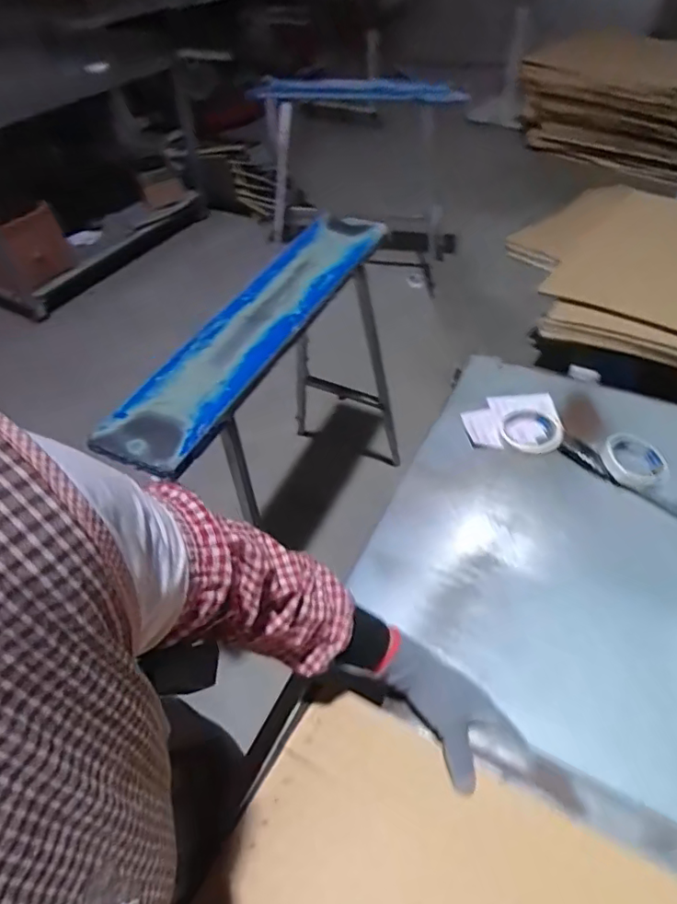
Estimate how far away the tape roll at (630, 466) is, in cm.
81.3
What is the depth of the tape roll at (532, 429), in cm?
87.5
